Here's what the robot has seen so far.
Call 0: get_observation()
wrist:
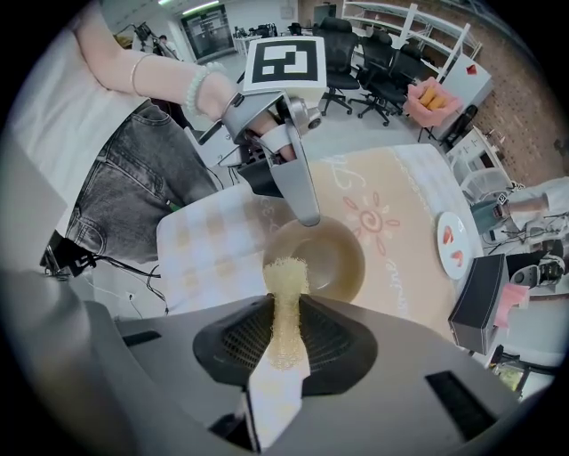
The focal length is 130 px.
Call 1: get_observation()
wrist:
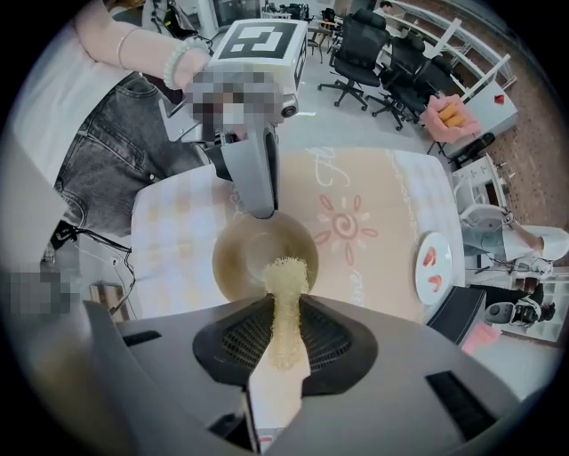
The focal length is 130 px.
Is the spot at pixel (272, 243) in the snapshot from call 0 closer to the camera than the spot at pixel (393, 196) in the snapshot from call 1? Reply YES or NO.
YES
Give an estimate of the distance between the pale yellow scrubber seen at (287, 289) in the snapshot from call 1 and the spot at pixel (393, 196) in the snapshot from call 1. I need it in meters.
0.258 m
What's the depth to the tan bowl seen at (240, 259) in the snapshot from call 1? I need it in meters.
0.169 m
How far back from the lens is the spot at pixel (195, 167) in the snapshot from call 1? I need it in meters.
0.319 m
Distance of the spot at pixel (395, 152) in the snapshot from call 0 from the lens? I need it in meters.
0.247 m
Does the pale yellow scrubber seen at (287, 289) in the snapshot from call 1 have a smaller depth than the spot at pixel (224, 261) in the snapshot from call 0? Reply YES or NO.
YES
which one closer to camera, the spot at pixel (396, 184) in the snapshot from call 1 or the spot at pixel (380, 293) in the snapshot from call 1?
the spot at pixel (380, 293) in the snapshot from call 1
